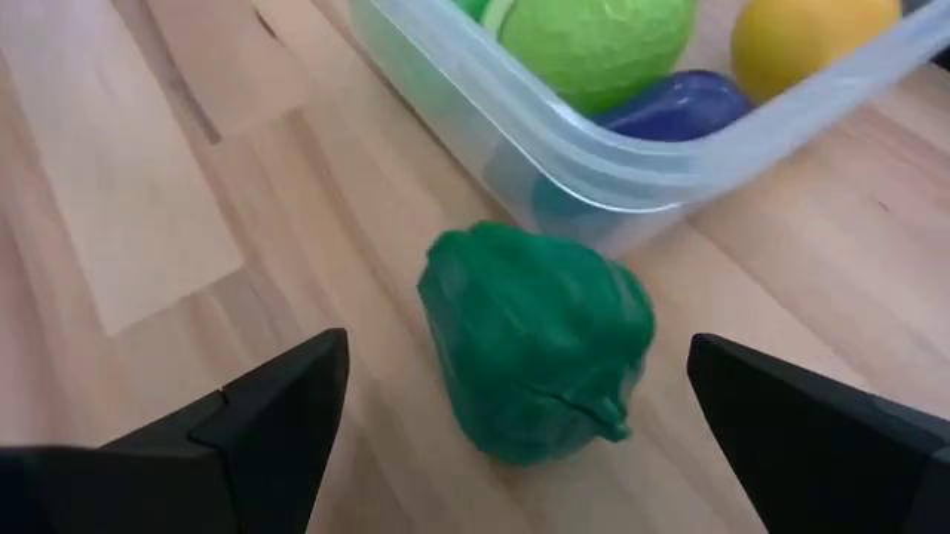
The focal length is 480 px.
Would the round toy fruit at (793, 34) remain out ahead of the end effector after it moves 30 millimeters forward?
[A] No [B] Yes
[B]
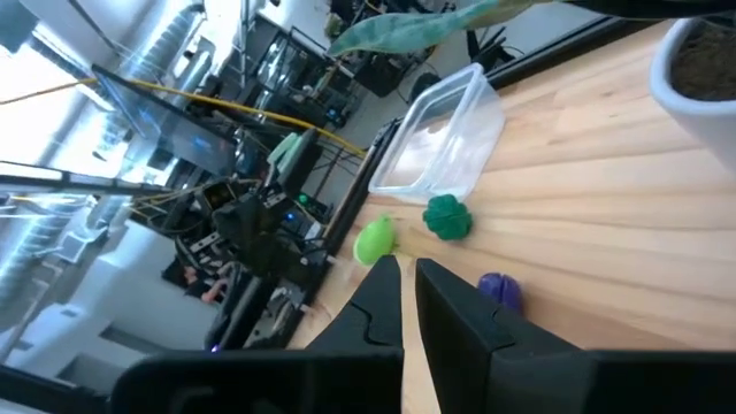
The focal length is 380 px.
Would the white pot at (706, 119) remain out ahead of the end effector after it moves 41 millimeters forward?
[A] No [B] Yes
[B]
